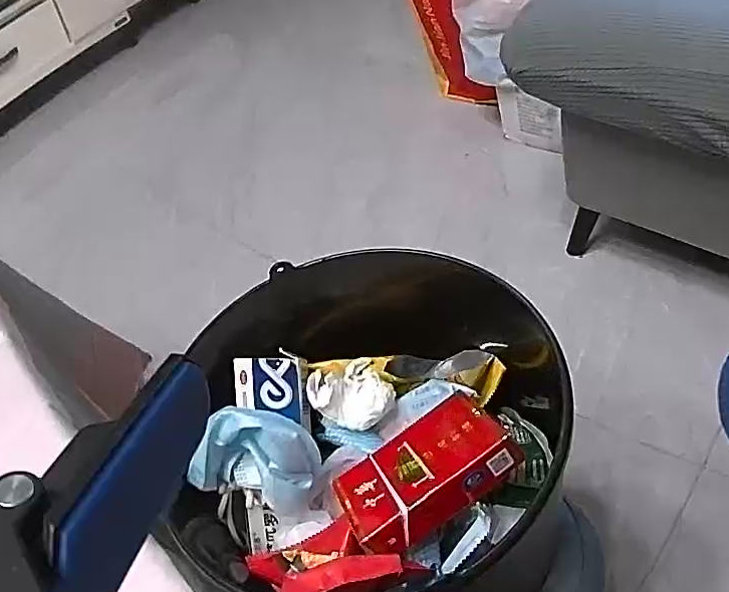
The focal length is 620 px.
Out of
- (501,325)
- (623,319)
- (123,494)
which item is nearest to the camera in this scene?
(123,494)

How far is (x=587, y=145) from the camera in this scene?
0.698 m

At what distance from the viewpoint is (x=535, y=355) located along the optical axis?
34.6 centimetres

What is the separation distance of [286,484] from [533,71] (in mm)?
499

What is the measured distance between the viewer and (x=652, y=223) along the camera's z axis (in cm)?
72.3

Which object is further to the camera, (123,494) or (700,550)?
(700,550)

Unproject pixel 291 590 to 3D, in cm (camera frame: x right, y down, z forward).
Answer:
(-3.5, 12.7, 24.4)

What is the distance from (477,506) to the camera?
1.014ft

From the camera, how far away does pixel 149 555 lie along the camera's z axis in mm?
285

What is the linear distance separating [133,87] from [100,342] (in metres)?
1.198

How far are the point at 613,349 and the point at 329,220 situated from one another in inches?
21.04

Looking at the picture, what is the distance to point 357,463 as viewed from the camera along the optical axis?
358 millimetres

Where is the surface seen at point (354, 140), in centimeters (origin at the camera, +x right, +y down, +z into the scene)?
(-2.2, -31.0, 122.2)

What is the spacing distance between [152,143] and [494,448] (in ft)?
4.459

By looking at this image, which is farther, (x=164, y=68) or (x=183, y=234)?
(x=164, y=68)

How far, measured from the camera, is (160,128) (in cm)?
147.9

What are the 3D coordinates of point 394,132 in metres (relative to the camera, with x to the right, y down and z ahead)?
(0.056, -0.323, 1.204)

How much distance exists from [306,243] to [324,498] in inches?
29.21

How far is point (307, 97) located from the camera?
1.391 metres

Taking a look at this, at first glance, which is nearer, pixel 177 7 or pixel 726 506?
pixel 726 506

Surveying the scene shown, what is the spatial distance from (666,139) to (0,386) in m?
0.632

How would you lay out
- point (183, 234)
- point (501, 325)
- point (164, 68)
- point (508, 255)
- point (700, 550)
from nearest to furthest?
1. point (501, 325)
2. point (700, 550)
3. point (508, 255)
4. point (183, 234)
5. point (164, 68)

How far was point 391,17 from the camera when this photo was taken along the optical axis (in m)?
1.585
